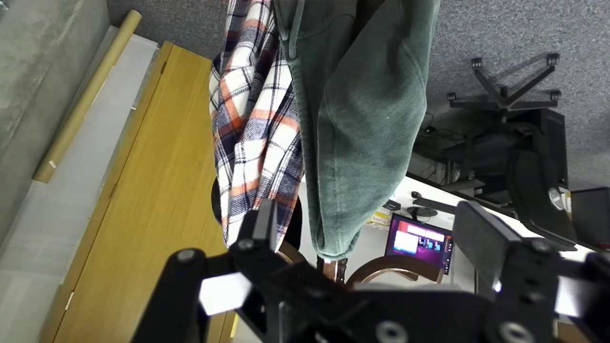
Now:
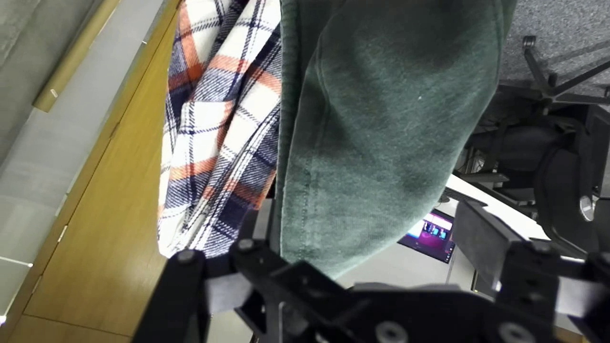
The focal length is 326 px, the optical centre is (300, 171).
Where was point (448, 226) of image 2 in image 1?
[441, 238]
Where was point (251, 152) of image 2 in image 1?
[282, 171]
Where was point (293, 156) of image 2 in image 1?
[321, 161]
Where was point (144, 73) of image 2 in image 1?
[136, 134]
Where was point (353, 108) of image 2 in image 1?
[352, 128]
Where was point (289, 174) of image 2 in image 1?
[320, 171]
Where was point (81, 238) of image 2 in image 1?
[89, 302]
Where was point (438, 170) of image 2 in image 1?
[403, 153]
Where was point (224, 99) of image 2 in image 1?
[261, 137]
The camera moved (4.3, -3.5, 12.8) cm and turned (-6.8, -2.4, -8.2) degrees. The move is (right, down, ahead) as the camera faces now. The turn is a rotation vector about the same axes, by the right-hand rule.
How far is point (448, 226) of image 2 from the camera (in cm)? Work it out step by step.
Same point in image 1: (441, 238)
Lens distortion: small
Without the rotation = (441, 238) rotated by (6.8, 2.4, 8.2) degrees = (446, 220)
Shift in y = 220 - 226 = -6 px, too small to triangulate
Depth ~ 256.5 cm
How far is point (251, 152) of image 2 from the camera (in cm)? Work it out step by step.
Same point in image 1: (282, 171)
Lens distortion: small
Without the rotation = (282, 171) rotated by (6.8, 2.4, 8.2) degrees = (299, 131)
Shift in x = 299 - 251 = 48 px
Pixels from centre = 299 - 300 = -1 px
Depth = (focal length * move right - pixels from centre * move ahead) / shift = (326 * 4.3 - (-1) * 12.8) / 48 = (1401.8 - (-12.8)) / 48 = 1414.6 / 48 = 29.5 cm
